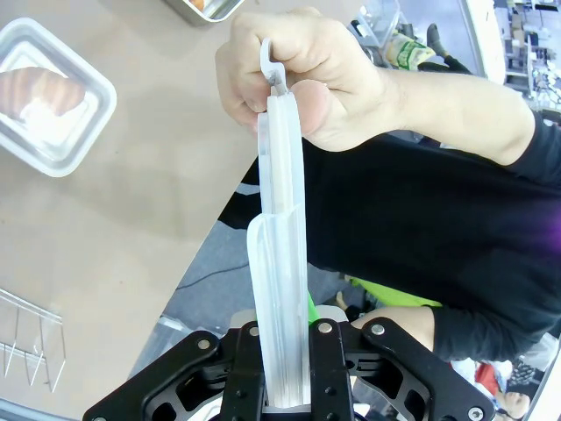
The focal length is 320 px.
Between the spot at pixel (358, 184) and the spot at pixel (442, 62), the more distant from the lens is the spot at pixel (442, 62).
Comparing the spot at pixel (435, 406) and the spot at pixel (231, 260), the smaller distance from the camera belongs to the spot at pixel (435, 406).
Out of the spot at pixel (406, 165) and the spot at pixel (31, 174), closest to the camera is the spot at pixel (31, 174).
